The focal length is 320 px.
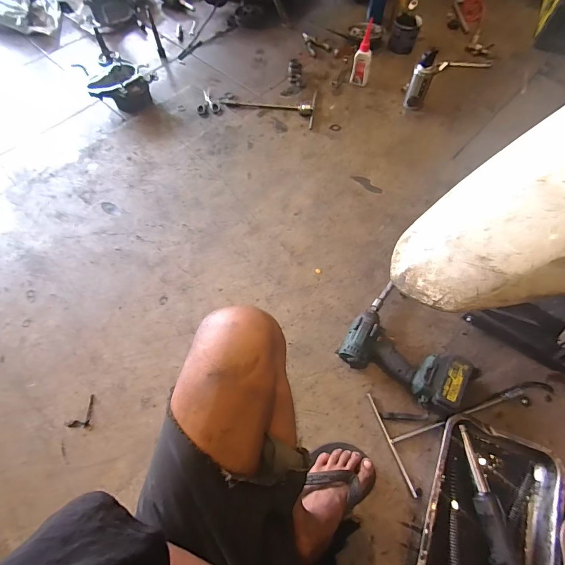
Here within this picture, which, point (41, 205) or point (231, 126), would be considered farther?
point (231, 126)

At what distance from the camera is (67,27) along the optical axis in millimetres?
1350

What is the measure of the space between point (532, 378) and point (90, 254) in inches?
43.71

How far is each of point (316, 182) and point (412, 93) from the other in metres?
0.500

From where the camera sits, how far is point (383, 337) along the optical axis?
2.303 ft

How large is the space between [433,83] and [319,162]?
2.222ft

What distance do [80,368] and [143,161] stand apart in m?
0.642

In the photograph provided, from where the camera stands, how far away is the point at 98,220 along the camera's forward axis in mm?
921

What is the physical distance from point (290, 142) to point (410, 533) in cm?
105.6

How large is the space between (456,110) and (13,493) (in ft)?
5.354

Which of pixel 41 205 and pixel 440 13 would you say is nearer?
pixel 41 205

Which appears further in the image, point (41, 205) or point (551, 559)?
point (41, 205)

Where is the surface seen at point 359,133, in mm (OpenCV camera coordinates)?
(257, -500, 1079)

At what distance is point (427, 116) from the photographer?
1.125 m

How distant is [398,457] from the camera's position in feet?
2.107

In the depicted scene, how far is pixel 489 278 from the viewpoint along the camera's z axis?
198 millimetres

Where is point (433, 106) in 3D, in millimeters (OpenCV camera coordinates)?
(556, -647, 1182)

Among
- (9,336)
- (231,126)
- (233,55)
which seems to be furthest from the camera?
(233,55)

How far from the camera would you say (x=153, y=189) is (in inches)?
38.50

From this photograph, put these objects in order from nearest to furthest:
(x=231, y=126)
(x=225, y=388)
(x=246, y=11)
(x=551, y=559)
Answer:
1. (x=225, y=388)
2. (x=551, y=559)
3. (x=231, y=126)
4. (x=246, y=11)

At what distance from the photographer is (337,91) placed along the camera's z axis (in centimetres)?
116.5

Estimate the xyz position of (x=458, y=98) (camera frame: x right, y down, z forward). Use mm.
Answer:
(646, -675, 1183)

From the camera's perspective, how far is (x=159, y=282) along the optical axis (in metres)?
0.831
